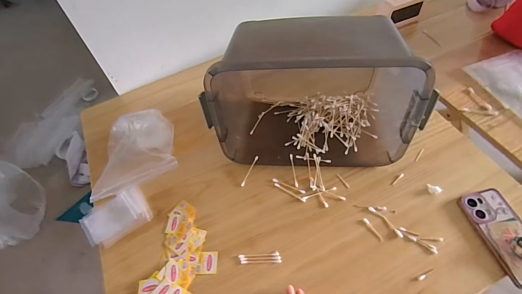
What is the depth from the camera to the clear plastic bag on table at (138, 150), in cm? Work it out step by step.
Edges: (90, 198), (177, 161)
Real size parallel to the image plane ≈ 20.4 cm
Size in the image = sqrt((177 - 90)^2 + (198 - 161)^2) = 95 px
Focal length ≈ 290 px
Distance = focal length * real size / size in the image = 290 * 20.4 / 95 = 62.3 cm
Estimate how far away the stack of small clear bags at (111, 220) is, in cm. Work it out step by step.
Edges: (86, 235), (146, 199)
Real size parallel to the image plane ≈ 14.0 cm
Size in the image = sqrt((146 - 86)^2 + (235 - 199)^2) = 70 px
Distance = focal length * real size / size in the image = 290 * 14.0 / 70 = 58.0 cm
